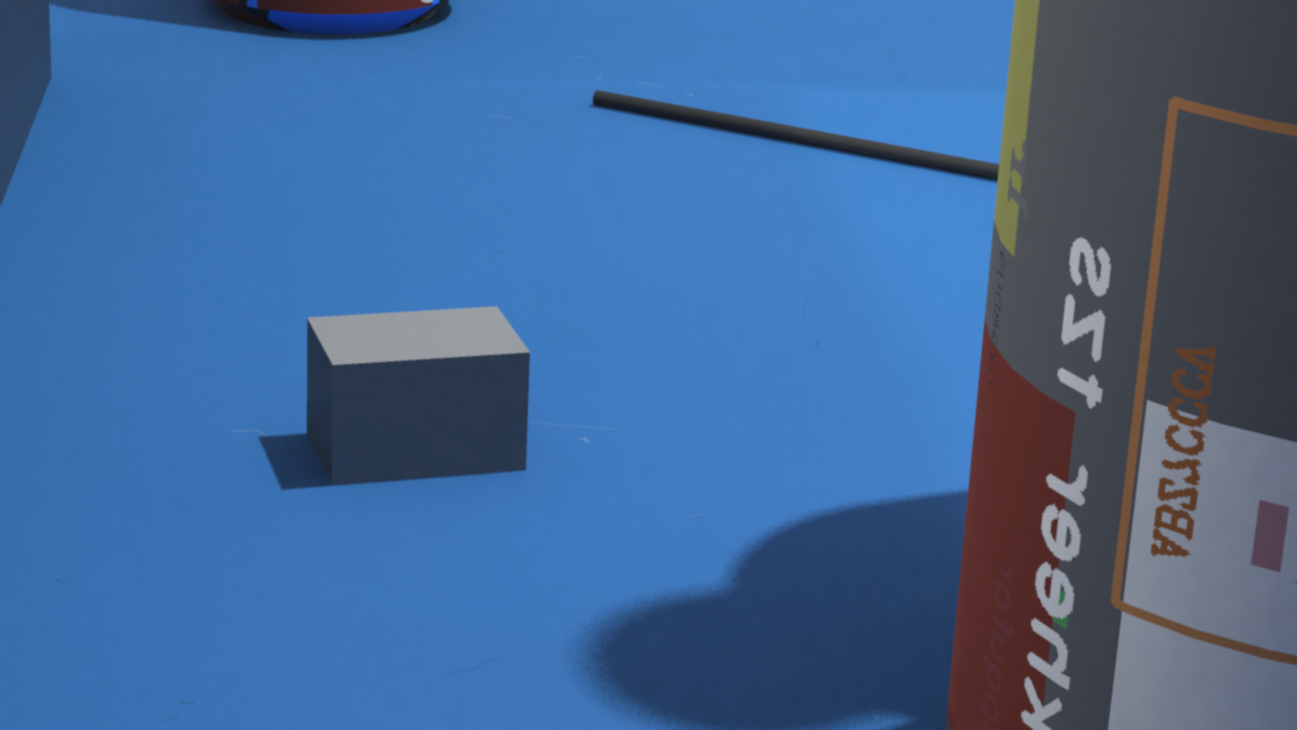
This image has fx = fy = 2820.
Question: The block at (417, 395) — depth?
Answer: approx. 39.5 cm

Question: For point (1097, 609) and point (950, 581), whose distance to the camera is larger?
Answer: point (950, 581)

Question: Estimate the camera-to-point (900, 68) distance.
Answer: approx. 62.2 cm

